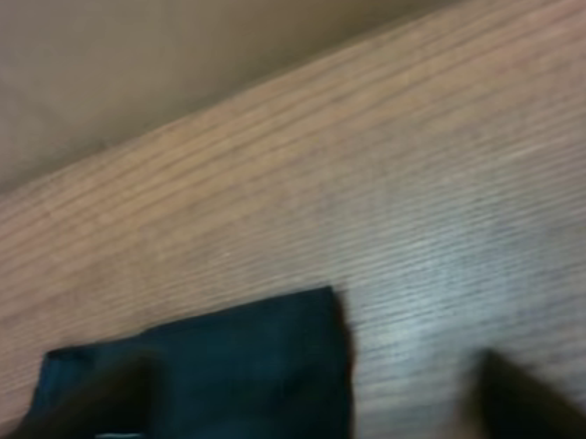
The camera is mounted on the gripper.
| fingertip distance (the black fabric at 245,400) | 8.9 centimeters |
